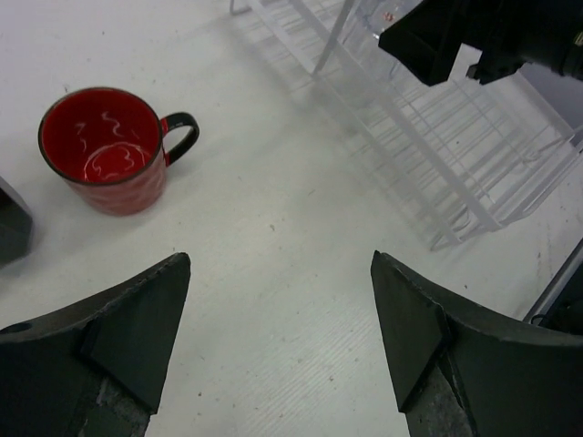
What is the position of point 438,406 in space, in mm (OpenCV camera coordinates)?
(36, 47, 90)

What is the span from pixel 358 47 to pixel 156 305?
0.33 meters

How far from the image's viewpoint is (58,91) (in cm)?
36.5

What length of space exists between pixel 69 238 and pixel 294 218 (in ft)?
0.71

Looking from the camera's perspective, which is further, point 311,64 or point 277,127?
point 277,127

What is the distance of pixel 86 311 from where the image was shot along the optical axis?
90 millimetres

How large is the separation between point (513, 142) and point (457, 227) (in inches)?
7.22

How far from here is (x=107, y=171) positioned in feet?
1.13

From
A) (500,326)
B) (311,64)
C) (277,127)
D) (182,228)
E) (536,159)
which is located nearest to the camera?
(500,326)

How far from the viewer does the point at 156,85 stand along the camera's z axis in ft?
1.30

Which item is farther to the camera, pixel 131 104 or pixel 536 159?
pixel 536 159

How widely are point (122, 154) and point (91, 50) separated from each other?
0.455 ft

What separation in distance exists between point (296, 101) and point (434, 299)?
1.253 feet

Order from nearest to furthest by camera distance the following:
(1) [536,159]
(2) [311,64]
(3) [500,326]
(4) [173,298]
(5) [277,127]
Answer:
(3) [500,326] < (4) [173,298] < (2) [311,64] < (5) [277,127] < (1) [536,159]

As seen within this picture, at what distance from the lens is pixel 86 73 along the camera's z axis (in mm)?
379

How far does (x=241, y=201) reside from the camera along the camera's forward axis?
0.38 m

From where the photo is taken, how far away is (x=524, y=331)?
7.1cm

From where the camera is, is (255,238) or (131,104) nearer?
(131,104)

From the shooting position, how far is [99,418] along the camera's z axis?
8.5cm

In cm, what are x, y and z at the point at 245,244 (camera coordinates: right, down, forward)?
(-5.3, 2.4, 36.4)

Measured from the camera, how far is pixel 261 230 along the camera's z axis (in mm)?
374

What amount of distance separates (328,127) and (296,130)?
0.138 feet

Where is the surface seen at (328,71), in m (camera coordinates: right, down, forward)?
(0.041, -0.197, 0.464)
